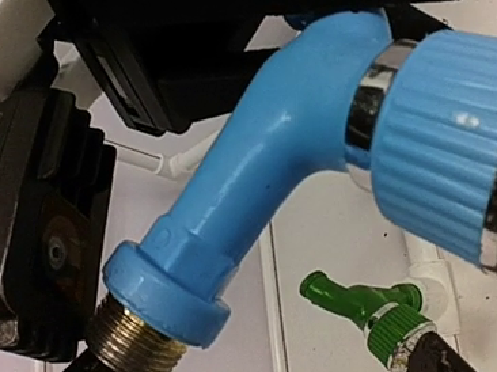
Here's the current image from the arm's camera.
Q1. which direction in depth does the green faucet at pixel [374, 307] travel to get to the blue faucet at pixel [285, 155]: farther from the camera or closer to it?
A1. Closer

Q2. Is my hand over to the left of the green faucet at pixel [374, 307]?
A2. Yes

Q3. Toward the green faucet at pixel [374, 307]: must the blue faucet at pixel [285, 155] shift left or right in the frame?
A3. Right

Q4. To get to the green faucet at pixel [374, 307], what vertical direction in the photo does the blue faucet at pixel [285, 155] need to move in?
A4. Down

